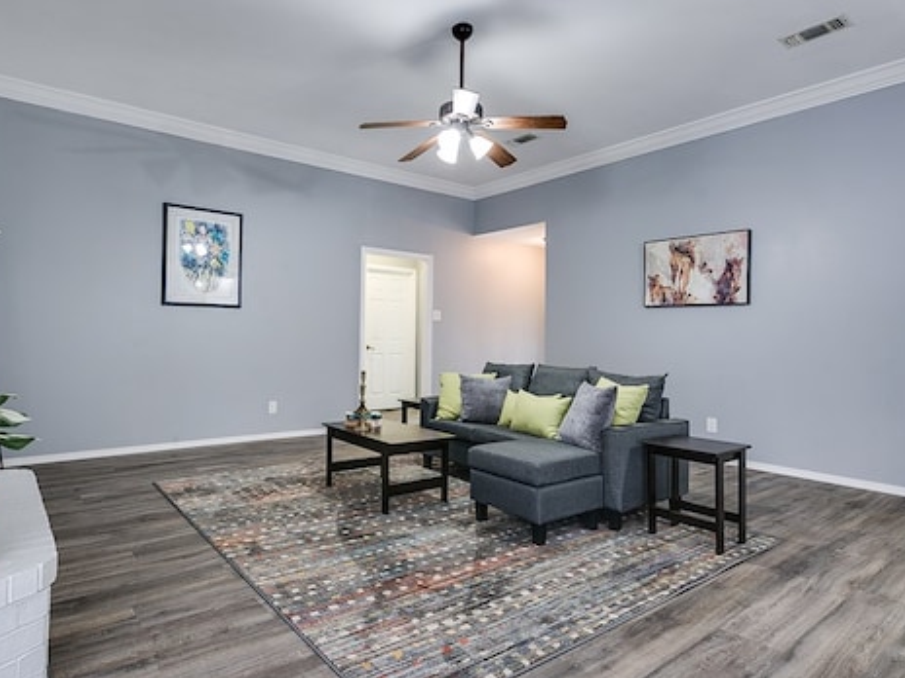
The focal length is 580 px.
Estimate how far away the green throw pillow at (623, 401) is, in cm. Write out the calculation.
Opposite edges: (595, 385), (649, 385)
Real size ~ 32.2 cm
Size in the image = 649 - 595 = 54 px
Depth = focal length * real size / size in the image = 580 * 32.2 / 54 = 345.9 cm
